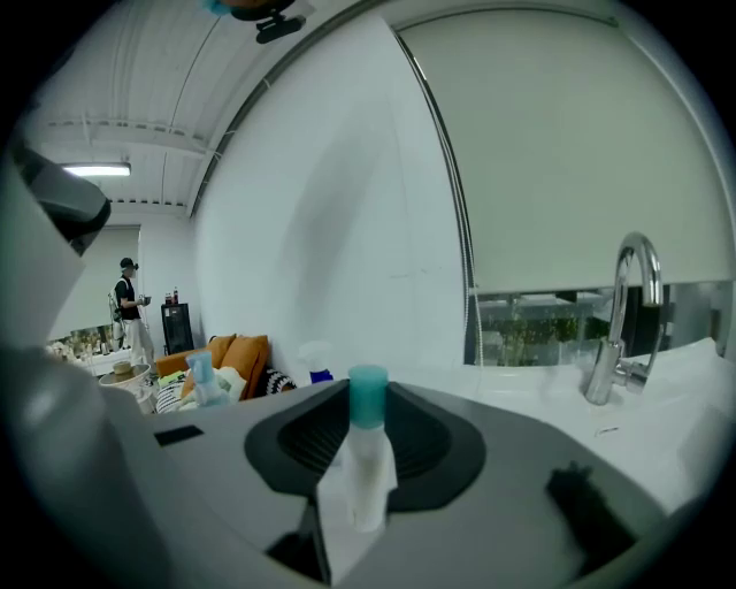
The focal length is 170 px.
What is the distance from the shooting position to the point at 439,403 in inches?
2.90

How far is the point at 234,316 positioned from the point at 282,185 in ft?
2.778

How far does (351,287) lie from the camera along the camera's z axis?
1.413 feet

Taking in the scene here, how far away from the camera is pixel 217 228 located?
1101 millimetres

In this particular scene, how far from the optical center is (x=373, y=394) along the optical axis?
0.101 meters

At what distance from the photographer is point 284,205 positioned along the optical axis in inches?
22.21

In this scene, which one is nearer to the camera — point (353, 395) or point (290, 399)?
point (290, 399)

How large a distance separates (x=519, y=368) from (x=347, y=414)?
341 millimetres

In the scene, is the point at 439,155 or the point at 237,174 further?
the point at 237,174

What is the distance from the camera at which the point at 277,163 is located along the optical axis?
594 millimetres

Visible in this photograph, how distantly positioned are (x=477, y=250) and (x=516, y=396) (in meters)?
0.358

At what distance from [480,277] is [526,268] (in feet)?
0.413

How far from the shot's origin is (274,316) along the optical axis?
639 mm

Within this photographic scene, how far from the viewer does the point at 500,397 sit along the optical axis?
0.237 metres

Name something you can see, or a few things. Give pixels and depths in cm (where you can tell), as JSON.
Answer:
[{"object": "small bottle", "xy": [201, 377]}, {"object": "spray bottle", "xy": [315, 359], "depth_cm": 17.4}]

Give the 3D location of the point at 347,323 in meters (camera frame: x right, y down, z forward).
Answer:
(-0.061, 0.074, 0.446)

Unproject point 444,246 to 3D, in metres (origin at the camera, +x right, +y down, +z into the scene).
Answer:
(0.141, -0.094, 0.312)

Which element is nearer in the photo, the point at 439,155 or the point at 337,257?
the point at 439,155
